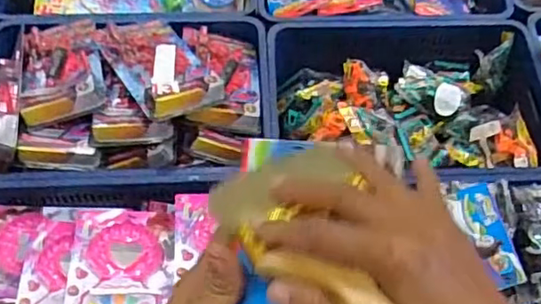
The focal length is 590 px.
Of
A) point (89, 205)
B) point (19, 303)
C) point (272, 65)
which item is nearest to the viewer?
point (19, 303)

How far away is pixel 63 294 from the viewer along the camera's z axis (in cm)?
103.1

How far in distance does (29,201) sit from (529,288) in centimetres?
98.4

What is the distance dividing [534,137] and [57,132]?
3.326ft

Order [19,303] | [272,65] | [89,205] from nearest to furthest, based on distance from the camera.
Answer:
[19,303] → [89,205] → [272,65]

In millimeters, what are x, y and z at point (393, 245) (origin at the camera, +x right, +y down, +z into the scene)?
(53, 40, 248)

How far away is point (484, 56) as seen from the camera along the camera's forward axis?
143.0 cm

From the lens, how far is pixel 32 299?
105.1cm

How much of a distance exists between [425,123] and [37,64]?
88.1 centimetres

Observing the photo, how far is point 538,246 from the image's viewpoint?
1097mm

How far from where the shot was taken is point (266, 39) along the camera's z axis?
136.6cm

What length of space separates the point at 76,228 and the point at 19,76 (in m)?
0.333

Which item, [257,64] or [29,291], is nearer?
[29,291]

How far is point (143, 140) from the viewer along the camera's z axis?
3.851 ft

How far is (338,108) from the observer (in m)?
1.391

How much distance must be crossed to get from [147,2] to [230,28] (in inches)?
9.31

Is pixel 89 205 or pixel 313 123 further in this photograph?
pixel 313 123

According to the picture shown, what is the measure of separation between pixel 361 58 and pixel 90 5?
2.143 feet

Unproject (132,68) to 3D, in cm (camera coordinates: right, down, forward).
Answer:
(-27.0, -16.2, 119.7)

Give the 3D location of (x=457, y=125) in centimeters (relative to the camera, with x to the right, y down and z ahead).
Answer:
(46.1, -6.4, 144.7)

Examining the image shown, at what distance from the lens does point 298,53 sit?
1455mm

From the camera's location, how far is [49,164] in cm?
116.4
